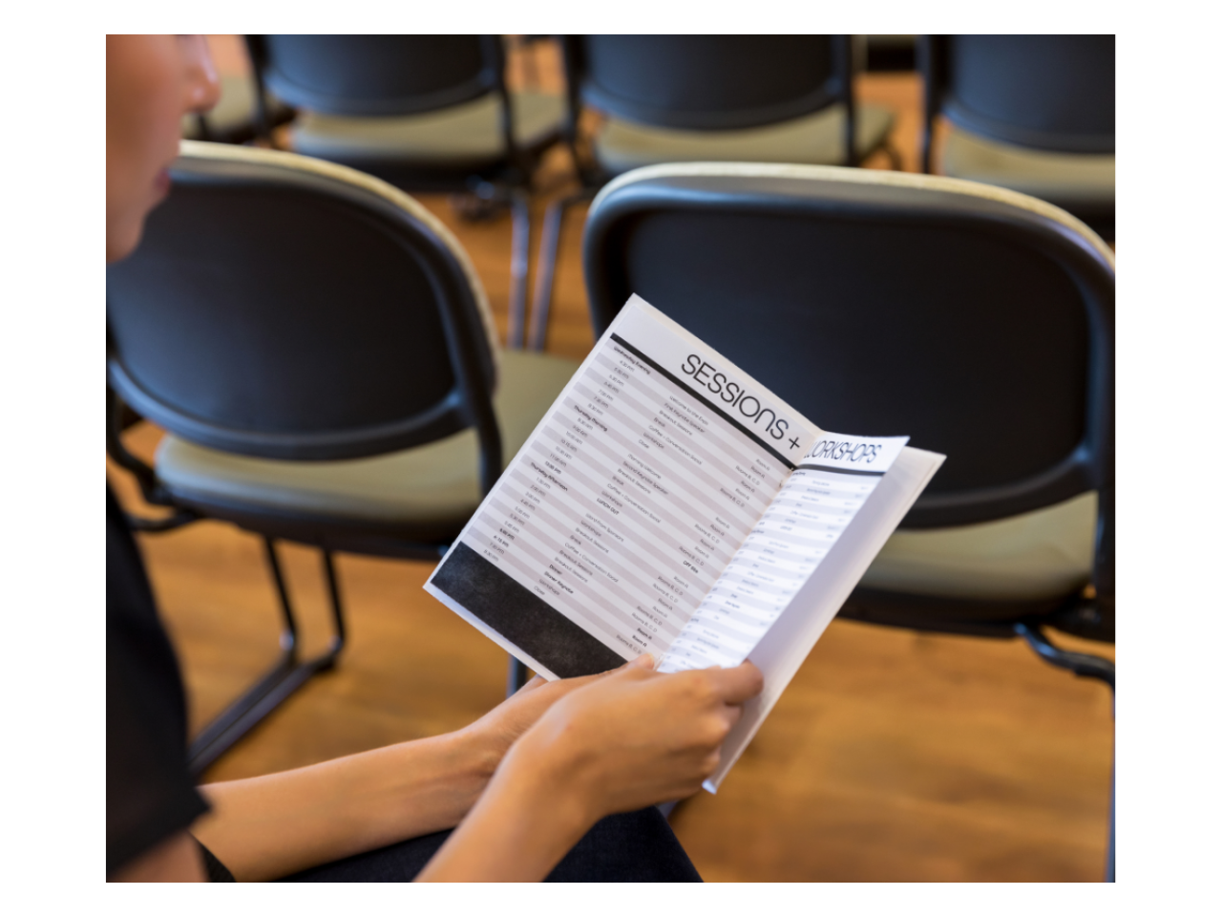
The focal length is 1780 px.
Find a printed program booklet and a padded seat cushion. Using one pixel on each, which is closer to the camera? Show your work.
Printed program booklet: at (677, 520), depth ≈ 102.6 cm
Padded seat cushion: at (376, 476), depth ≈ 146.5 cm
Depths: 102.6 < 146.5
Answer: printed program booklet
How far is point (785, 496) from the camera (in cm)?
101.9
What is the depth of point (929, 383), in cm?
120.8
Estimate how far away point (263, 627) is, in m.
1.91
